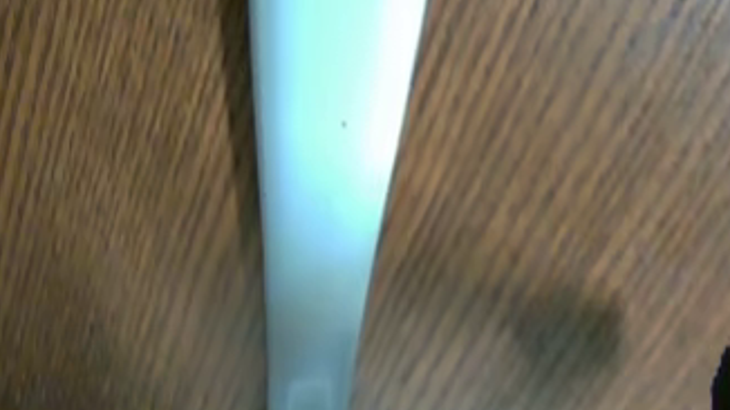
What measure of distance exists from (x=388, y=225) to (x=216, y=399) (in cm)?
4.1

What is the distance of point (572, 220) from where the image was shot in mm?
105

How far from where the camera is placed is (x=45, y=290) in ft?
0.348

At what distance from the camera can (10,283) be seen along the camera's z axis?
0.345 feet

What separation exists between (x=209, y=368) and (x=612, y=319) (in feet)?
0.202

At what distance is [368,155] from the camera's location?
92 mm

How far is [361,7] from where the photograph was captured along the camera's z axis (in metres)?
0.082

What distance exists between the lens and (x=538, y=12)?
0.091 metres

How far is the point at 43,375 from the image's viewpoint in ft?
0.371

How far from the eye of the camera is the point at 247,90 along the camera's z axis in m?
0.093

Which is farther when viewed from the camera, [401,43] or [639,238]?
[639,238]

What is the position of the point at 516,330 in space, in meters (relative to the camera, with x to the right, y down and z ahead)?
(0.023, 0.019, 0.113)

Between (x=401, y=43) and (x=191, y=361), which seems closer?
(x=401, y=43)

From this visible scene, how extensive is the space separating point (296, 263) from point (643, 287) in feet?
0.169

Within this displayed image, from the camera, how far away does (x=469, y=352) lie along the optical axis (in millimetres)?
115

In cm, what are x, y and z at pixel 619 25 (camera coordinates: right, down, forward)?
(3.2, -2.3, 9.2)

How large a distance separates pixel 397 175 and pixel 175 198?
31 millimetres

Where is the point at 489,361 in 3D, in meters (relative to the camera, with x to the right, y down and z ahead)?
(0.019, 0.024, 0.116)

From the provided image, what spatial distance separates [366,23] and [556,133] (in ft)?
0.105
